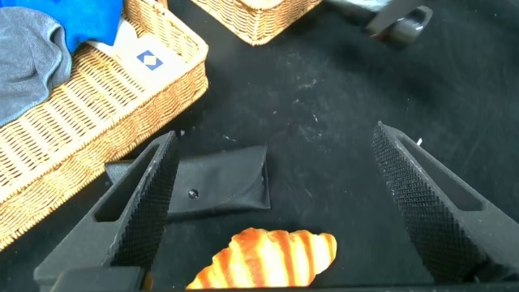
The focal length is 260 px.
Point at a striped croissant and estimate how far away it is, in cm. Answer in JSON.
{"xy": [274, 259], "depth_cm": 23.3}
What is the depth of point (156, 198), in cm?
9.3
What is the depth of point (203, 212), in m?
0.275
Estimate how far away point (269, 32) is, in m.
0.405
